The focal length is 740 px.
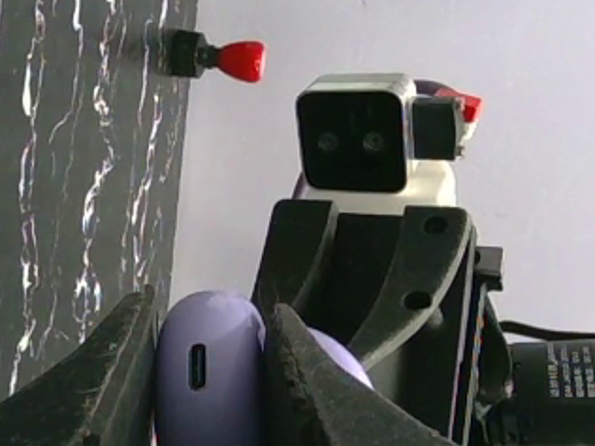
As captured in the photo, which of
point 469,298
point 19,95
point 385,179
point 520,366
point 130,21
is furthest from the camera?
point 130,21

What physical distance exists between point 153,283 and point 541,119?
0.391m

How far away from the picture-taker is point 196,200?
2.473 feet

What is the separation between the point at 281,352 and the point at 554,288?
672 mm

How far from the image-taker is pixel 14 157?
1.178 ft

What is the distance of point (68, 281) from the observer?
0.459 meters

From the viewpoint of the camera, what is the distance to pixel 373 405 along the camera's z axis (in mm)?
93

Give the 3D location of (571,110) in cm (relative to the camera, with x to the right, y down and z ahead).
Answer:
(25.0, -10.4, 70.8)

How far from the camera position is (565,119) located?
710 mm

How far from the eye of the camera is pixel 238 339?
13.4cm

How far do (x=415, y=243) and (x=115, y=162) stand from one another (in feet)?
1.075

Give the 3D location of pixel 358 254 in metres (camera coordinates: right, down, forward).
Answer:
(0.020, 0.011, 0.255)

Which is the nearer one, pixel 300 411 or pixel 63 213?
pixel 300 411

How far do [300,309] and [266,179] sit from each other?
522 millimetres

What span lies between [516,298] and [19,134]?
20.91 inches

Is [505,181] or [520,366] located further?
[505,181]

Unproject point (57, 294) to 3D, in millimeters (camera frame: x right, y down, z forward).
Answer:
(-148, 44, 444)

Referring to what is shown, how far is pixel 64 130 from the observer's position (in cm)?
41.9

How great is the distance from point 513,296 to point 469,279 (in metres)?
0.516

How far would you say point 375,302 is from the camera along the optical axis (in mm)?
222

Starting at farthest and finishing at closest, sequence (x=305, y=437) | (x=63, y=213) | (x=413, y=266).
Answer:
(x=63, y=213) > (x=413, y=266) > (x=305, y=437)

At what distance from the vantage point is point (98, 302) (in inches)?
20.58

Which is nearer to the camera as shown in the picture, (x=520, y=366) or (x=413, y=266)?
(x=413, y=266)
